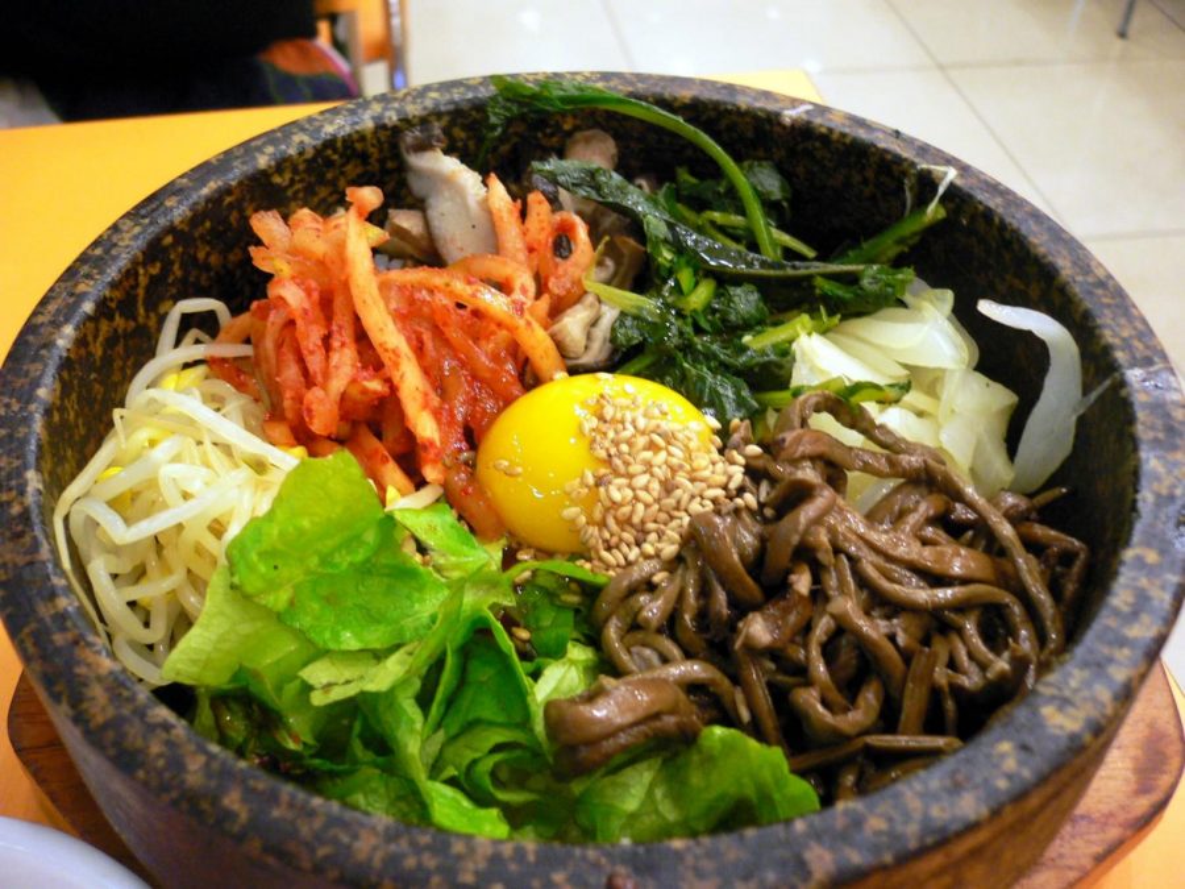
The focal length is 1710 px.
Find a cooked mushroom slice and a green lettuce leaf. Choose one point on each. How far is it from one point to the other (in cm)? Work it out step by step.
Cooked mushroom slice: at (618, 719), depth ~ 26.0 cm
Green lettuce leaf: at (694, 792), depth ~ 26.2 cm
Gap across the image ~ 1.6 cm
Depth gap = 26.2 - 26.0 = 0.2 cm
Distance = sqrt(gap across the image**2 + depth gap**2) = sqrt(1.6**2 + 0.2**2) = 1.6 cm
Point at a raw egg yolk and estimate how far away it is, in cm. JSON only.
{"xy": [558, 453], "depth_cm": 31.5}
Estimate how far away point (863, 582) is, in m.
0.280
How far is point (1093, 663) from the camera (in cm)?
24.8
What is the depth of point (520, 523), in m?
0.316
